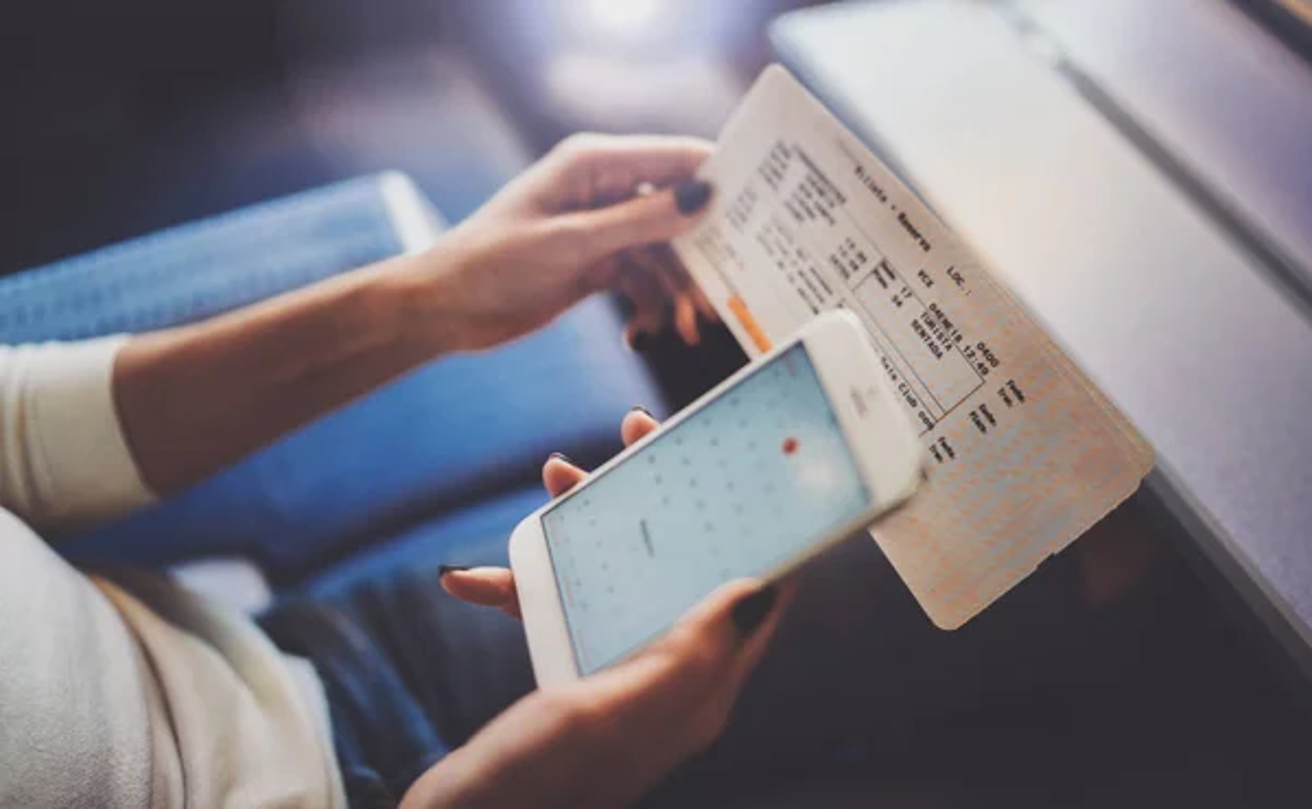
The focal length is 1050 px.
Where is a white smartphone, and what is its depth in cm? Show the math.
Position in the image: (716, 497)
Endpoints: (528, 624), (886, 383)
Size in pixels = √((886 − 528)² + (624 − 383)²) = 432 px
Physical size ≈ 13.7 cm
Depth = focal length × physical size / size in pixels = 1050 × 13.7 / 432 = 33.3 cm
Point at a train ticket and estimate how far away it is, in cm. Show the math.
Position in the image: (923, 342)
Endpoints: (735, 114), (1068, 543)
Size in pixels = √((1068 − 735)² + (543 − 114)²) = 543 px
Physical size ≈ 16.6 cm
Depth = focal length × physical size / size in pixels = 1050 × 16.6 / 543 = 32.1 cm
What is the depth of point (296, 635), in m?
0.42
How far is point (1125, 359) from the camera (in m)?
0.42
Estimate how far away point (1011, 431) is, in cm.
30.8
